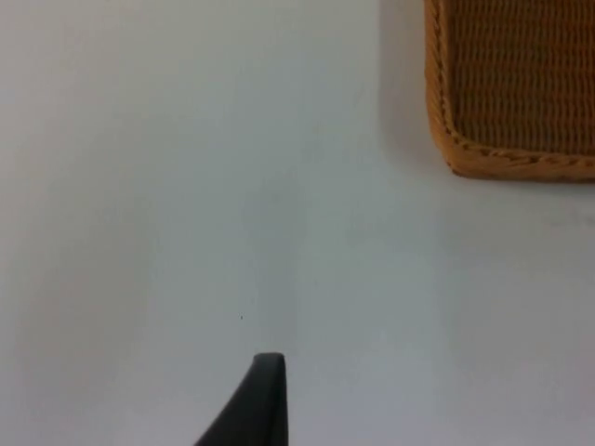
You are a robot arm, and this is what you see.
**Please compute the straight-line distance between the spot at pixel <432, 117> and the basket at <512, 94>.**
8.5 centimeters

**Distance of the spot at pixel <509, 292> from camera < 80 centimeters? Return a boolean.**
true

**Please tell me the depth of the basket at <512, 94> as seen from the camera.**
44.5 centimeters

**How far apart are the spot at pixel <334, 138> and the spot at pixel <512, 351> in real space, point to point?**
19.9 centimeters

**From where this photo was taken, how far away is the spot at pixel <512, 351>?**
38.6 centimeters

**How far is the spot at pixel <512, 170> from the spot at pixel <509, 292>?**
8.5 centimeters

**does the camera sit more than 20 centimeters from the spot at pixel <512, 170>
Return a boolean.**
true

